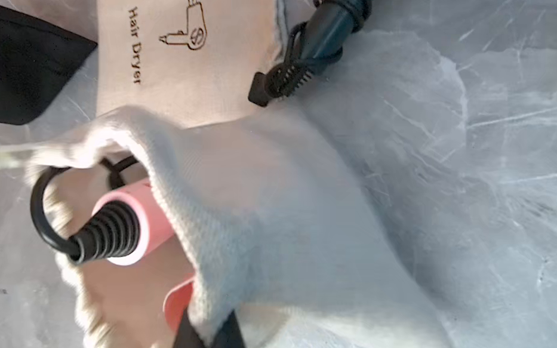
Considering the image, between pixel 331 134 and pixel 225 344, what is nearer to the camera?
pixel 225 344

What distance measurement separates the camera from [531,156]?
0.987ft

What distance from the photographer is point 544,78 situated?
0.981 feet

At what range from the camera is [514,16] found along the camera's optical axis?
1.006 ft

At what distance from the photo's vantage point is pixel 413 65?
0.33 meters

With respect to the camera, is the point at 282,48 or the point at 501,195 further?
the point at 282,48

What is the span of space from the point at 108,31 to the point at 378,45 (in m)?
0.32

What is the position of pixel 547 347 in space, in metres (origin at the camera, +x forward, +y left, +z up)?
(0.296, -0.157, -0.092)

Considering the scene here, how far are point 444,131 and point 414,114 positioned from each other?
0.076ft

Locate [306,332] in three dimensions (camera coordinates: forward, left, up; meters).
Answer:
(0.349, -0.017, -0.112)

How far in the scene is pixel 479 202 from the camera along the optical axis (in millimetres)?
311

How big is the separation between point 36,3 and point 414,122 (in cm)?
54.1

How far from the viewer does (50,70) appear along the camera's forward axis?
43.9 cm

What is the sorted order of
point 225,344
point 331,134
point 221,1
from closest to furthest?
point 225,344, point 331,134, point 221,1

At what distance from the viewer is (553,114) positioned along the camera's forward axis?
297mm

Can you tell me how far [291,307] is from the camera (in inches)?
5.08

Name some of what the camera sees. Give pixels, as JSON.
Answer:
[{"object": "pink hair dryer", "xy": [126, 225]}]

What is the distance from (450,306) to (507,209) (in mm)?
72
